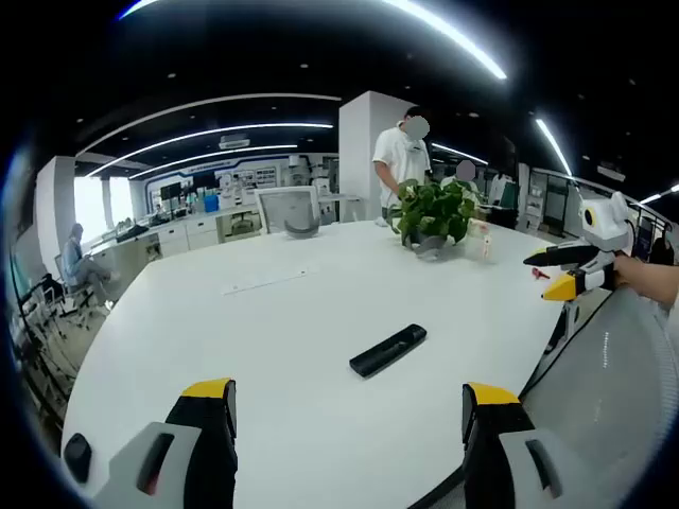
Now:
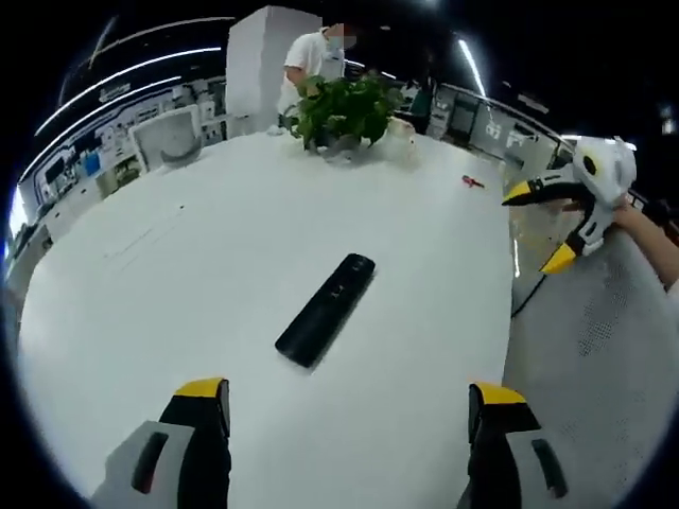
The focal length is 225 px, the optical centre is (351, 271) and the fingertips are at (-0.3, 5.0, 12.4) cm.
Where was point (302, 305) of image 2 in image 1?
[372, 348]
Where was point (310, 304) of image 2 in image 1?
[375, 347]
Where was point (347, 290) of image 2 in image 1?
[402, 344]
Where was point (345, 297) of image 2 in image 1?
[398, 348]
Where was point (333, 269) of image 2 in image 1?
[398, 331]
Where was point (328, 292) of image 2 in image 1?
[389, 343]
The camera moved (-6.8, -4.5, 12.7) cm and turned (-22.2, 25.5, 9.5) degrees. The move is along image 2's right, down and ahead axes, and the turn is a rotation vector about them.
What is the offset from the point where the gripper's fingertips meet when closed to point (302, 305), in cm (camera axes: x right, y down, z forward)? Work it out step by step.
Same point in image 1: (372, 348)
Lens distortion: too large to triangulate
Estimated depth ≈ 23.2 cm
Right of the camera ≈ -5.2 cm
Down from the camera ≈ 3.6 cm
From the fingertips = (right, down, depth) − fingertips = (-5.2, 3.6, 23.2) − (-0.3, 5.0, 12.4) = (-4.9, -1.4, 10.8) cm
Would closing now pinch that exact spot? no
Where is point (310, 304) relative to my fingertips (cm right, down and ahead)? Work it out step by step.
Same point in image 1: (375, 347)
Lens distortion: too large to triangulate
Estimated depth ≈ 21.8 cm
Right of the camera ≈ -4.1 cm
Down from the camera ≈ 3.3 cm
From the fingertips = (right, down, depth) − fingertips = (-4.1, 3.3, 21.8) − (-0.3, 5.0, 12.4) = (-3.8, -1.7, 9.4) cm
Would closing now pinch that exact spot? no
